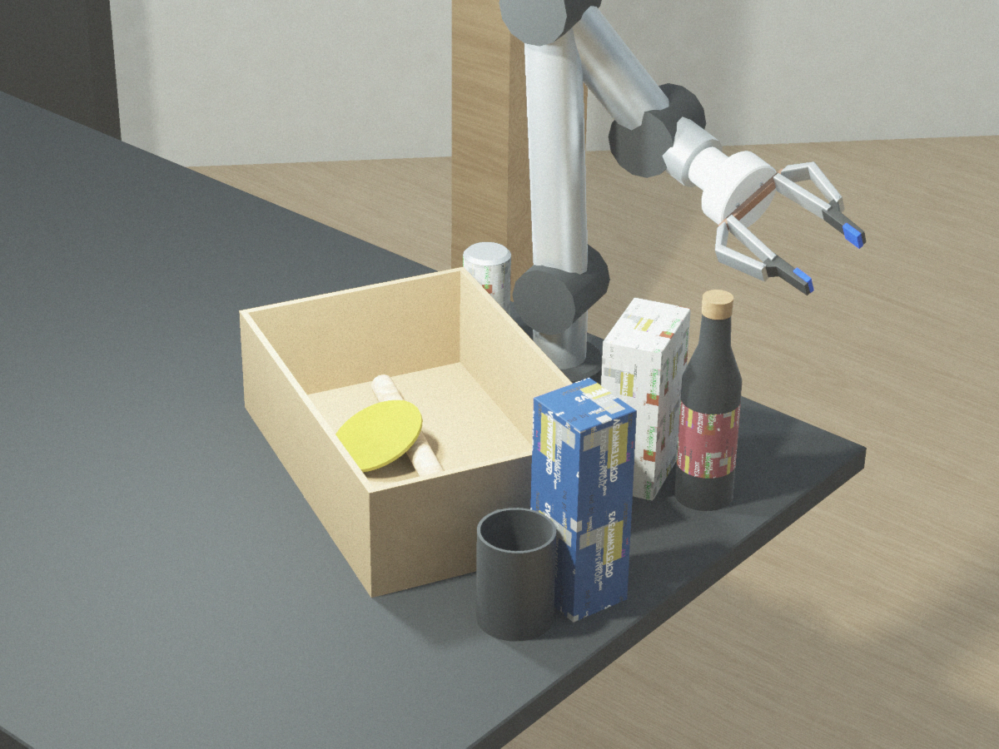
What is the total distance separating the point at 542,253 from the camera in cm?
226.9

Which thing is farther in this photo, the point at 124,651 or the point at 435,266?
the point at 435,266

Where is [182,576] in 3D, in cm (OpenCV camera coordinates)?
(-30.6, 19.5, 205.0)

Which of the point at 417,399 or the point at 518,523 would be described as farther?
the point at 417,399

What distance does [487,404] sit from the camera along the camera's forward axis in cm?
232.7

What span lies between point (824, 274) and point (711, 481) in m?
2.307

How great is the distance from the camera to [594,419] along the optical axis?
6.241ft

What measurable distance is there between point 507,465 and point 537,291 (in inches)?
12.50

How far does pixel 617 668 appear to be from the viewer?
3.249m

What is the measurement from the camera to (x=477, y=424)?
2290 millimetres

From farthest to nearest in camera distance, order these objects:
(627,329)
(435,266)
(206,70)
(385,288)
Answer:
(206,70) > (435,266) > (385,288) > (627,329)

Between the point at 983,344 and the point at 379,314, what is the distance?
210.1 cm

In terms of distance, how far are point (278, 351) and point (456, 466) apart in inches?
9.52

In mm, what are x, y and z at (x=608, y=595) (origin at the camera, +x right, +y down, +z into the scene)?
(103, 209, 2006)

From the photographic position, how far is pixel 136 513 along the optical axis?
7.024 feet

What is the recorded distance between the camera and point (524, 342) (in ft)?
7.271

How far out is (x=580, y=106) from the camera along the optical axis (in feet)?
7.209
